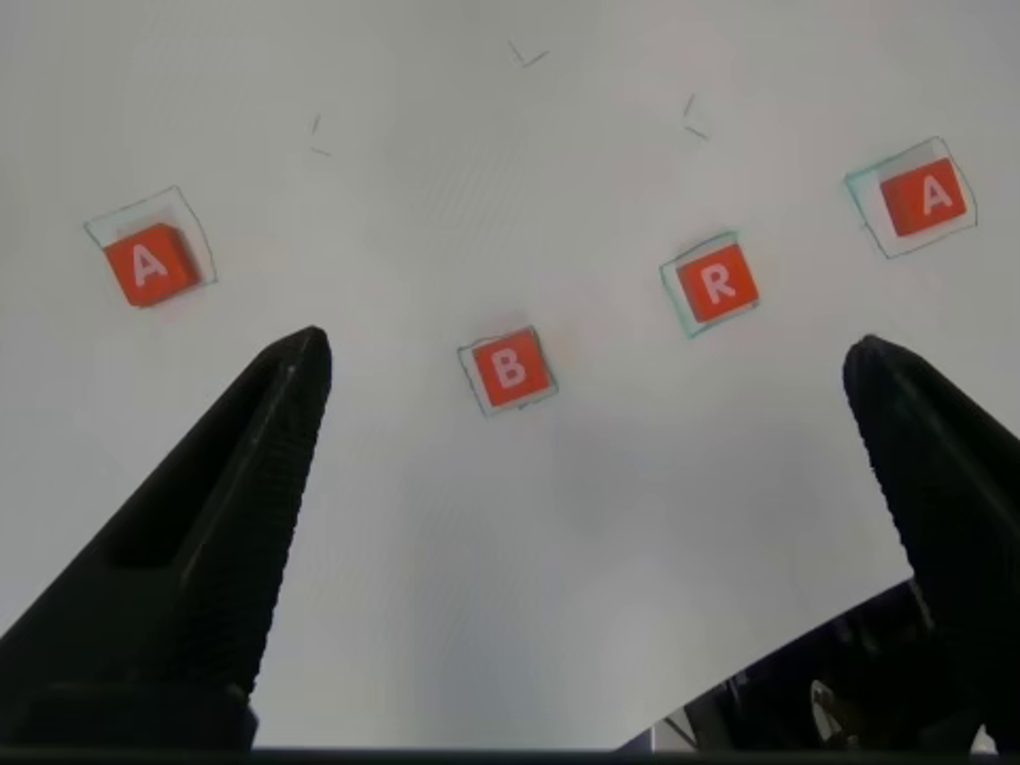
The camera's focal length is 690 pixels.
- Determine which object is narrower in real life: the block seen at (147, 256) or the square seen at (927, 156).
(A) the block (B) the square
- A
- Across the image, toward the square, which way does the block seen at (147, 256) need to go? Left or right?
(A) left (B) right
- B
